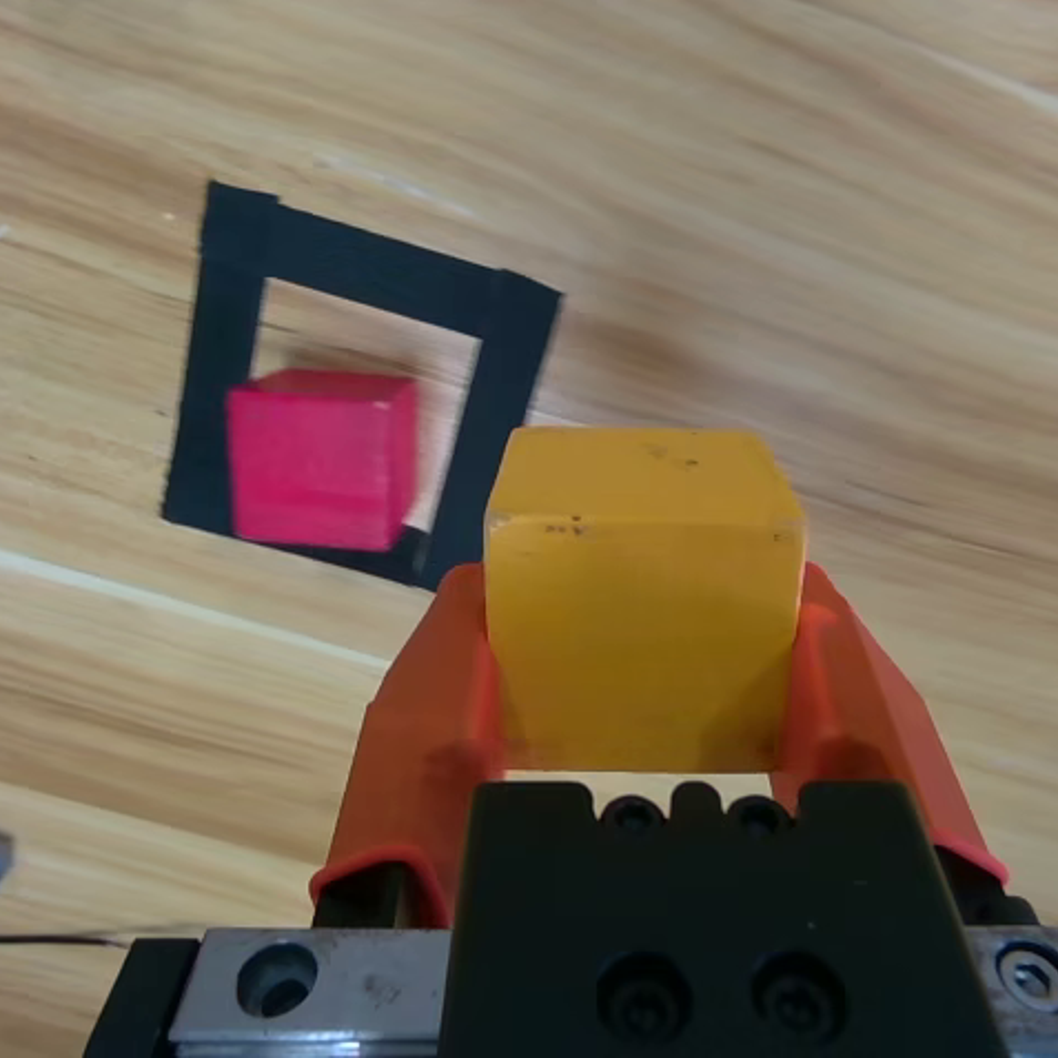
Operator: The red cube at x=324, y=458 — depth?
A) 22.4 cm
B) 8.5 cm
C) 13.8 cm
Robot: A) 22.4 cm
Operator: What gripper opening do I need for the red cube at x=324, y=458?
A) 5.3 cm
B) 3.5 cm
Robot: A) 5.3 cm
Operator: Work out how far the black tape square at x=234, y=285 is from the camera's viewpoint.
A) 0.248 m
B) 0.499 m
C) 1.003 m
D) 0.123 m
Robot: A) 0.248 m
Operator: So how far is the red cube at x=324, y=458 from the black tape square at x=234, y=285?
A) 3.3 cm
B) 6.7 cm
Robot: B) 6.7 cm
